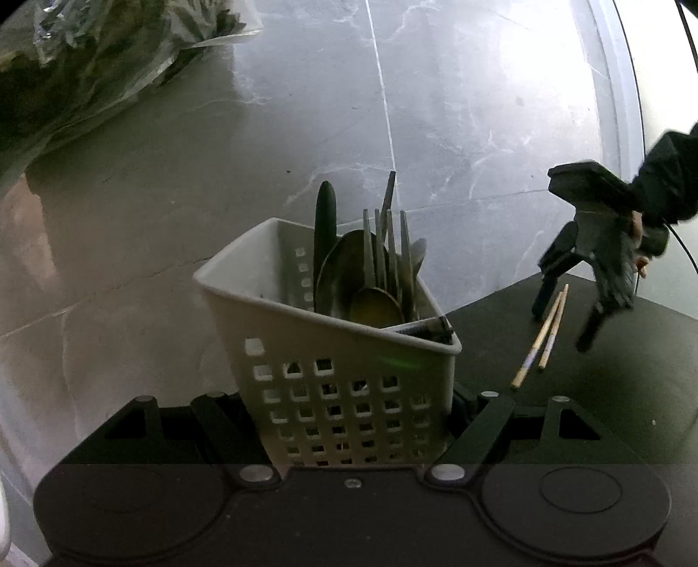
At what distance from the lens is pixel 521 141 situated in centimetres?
39.1

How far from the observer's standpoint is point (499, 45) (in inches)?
12.84

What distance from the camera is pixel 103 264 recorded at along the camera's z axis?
0.239 metres

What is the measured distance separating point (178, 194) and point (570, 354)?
0.409 metres

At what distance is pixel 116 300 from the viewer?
254 mm

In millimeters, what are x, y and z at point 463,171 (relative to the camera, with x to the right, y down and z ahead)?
(136, -162, 367)

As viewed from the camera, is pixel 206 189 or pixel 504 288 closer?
pixel 206 189

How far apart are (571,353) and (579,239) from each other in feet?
0.437

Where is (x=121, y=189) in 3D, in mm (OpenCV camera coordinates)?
(-209, -101, 226)

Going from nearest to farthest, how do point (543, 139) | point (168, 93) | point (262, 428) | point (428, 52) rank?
point (262, 428) → point (168, 93) → point (428, 52) → point (543, 139)

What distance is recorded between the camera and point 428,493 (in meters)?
0.053

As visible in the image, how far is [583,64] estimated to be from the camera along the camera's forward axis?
1.319 ft

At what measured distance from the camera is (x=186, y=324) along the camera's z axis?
0.292 meters

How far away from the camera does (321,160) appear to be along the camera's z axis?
11.70 inches

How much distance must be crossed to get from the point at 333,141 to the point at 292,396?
26.6cm

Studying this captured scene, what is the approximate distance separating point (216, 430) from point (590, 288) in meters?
0.530

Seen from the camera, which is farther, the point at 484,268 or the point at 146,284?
the point at 484,268

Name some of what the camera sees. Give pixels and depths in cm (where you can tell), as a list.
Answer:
- dark green handle [324,227]
- fork [388,253]
- black mat [610,392]: 21.5 cm
- white perforated utensil caddy [340,370]
- smaller spoon [375,305]
- large spoon [344,270]
